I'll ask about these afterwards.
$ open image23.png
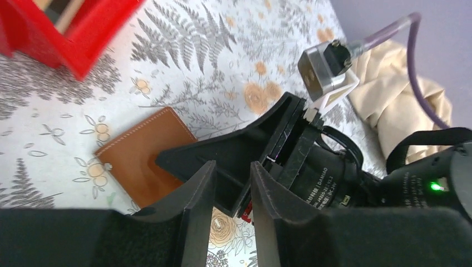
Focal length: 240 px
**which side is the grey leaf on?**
Left

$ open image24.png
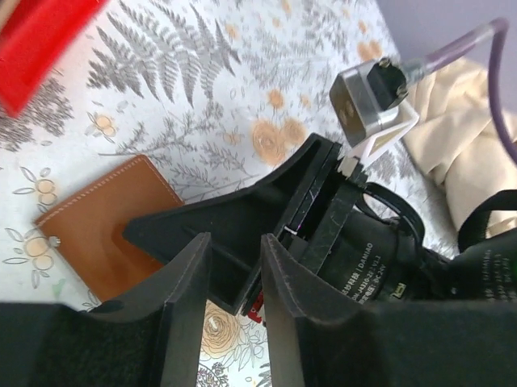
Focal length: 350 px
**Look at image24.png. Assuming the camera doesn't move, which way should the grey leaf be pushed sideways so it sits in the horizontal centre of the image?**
Right

